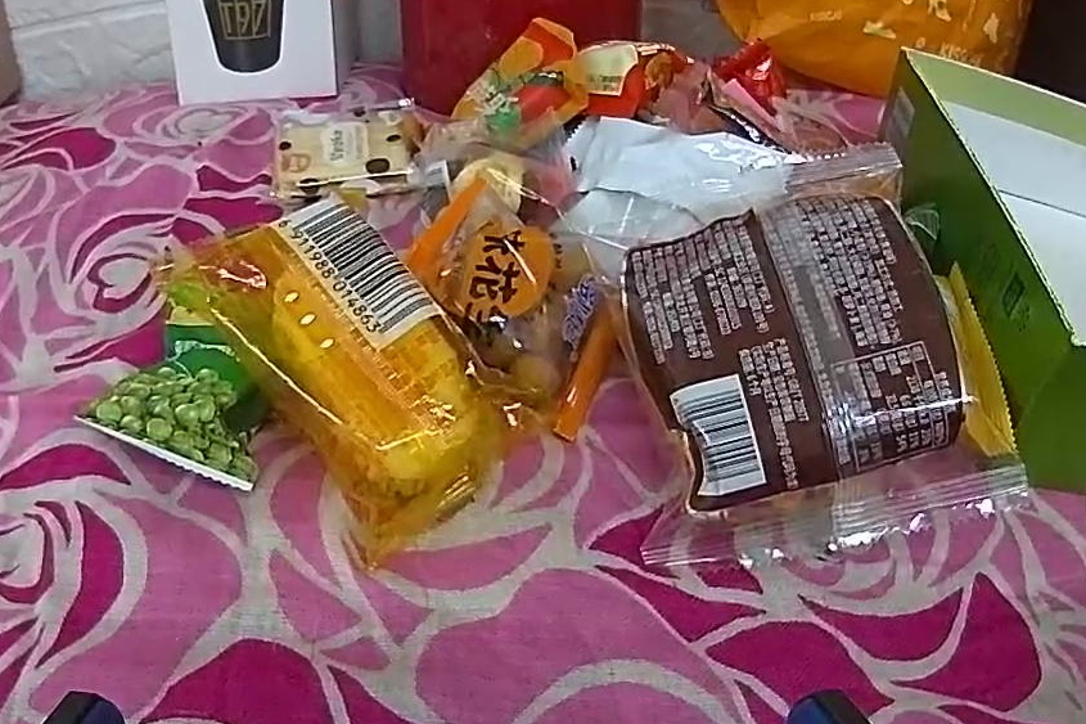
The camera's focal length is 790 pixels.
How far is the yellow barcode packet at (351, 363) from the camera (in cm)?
22.2
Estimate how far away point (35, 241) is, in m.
0.313
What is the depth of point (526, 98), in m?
0.296
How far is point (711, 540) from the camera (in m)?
0.204
